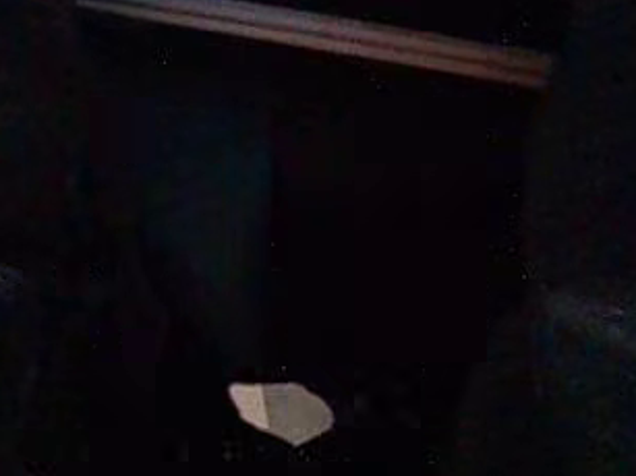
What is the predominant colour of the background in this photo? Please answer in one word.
Black

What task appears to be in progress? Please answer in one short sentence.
The scene is too dark to determine which task is in progress.

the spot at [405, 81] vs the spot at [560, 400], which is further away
spot at [405, 81]

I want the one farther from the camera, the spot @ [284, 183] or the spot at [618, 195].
spot @ [284, 183]

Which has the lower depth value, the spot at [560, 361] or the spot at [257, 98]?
spot at [560, 361]

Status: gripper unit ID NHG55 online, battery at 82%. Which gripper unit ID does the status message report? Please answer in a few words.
Unit ID NHG55

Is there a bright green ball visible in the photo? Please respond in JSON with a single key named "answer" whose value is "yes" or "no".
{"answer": "no"}

